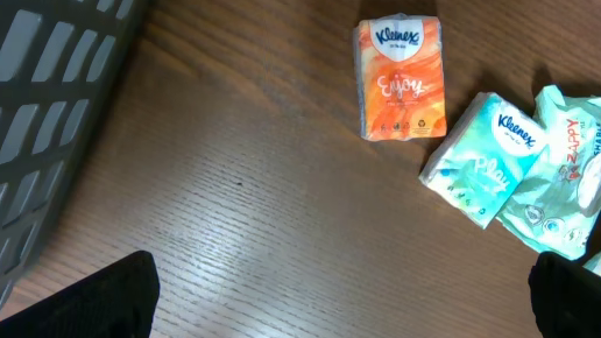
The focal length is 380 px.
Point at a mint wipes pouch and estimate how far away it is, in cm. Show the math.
Pixel: (553, 205)
Edges: (541, 251), (591, 98)
Size in pixels = √((591 − 541)² + (251 − 98)²) = 161 px
Physical size ≈ 10.8 cm
Depth = focal length × physical size / size in pixels = 380 × 10.8 / 161 = 25.5 cm
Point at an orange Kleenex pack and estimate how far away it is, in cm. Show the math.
Pixel: (398, 40)
Edges: (396, 15), (403, 139)
Size in pixels = √((403 − 396)² + (139 − 15)²) = 124 px
Physical size ≈ 7.5 cm
Depth = focal length × physical size / size in pixels = 380 × 7.5 / 124 = 23.0 cm
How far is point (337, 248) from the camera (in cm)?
26.8
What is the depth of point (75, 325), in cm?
6.9
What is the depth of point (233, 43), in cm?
24.8
